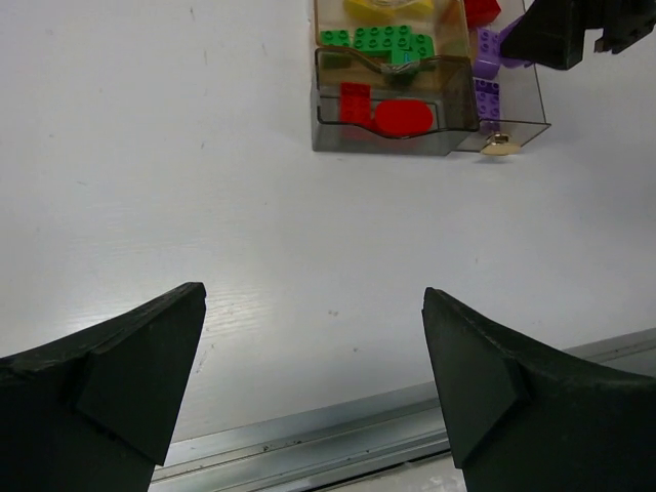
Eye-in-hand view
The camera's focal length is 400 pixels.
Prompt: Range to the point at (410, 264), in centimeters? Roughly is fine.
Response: Estimated at 41 cm.

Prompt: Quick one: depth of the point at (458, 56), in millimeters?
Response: 412 mm.

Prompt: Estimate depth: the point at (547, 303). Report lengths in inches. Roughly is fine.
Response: The point at (547, 303) sits about 17 in away.

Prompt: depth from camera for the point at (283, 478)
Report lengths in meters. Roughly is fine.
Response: It's 0.36 m away.

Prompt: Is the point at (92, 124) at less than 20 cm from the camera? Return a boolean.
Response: false

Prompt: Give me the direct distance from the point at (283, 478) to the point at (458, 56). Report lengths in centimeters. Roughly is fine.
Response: Best guess: 44 cm.

